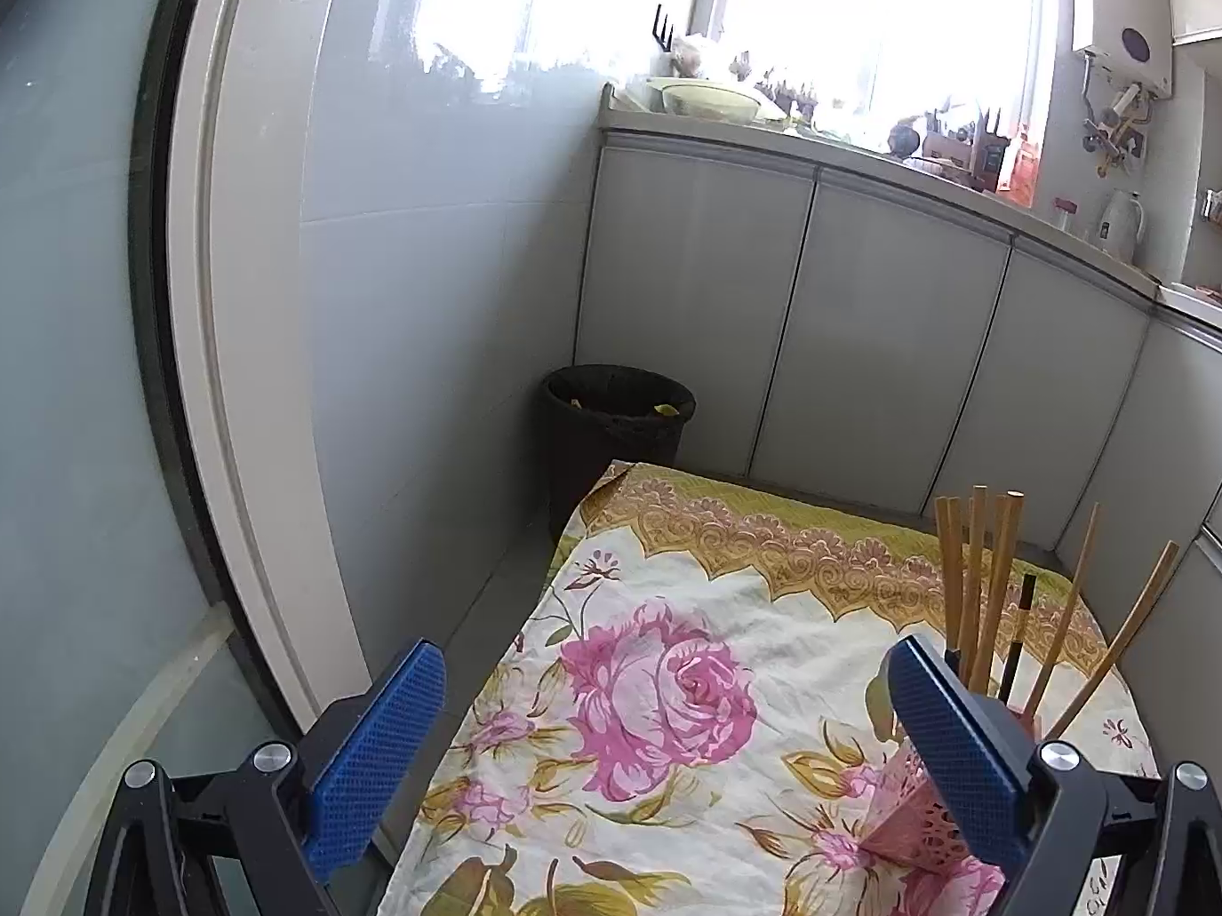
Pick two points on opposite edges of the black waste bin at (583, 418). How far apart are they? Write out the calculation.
Real size ≈ 21.7 cm
Opposite edges: (545, 453), (678, 443)
Apparent size = sqrt((678 - 545)^2 + (453 - 443)^2) = 133 px
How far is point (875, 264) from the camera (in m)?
0.897
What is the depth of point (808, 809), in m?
0.304
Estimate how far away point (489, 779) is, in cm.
28.8
